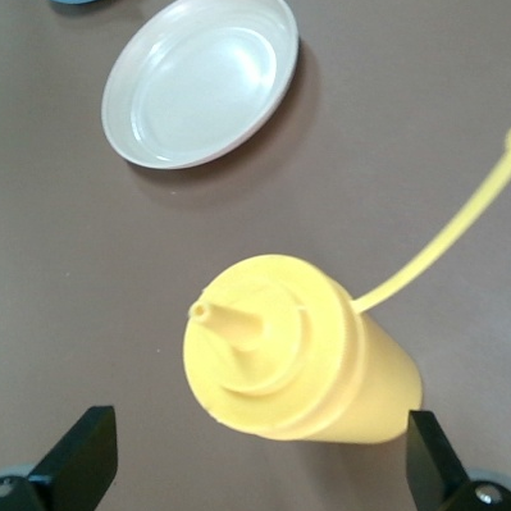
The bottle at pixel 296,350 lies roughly 1.2 inches from the fingertips.
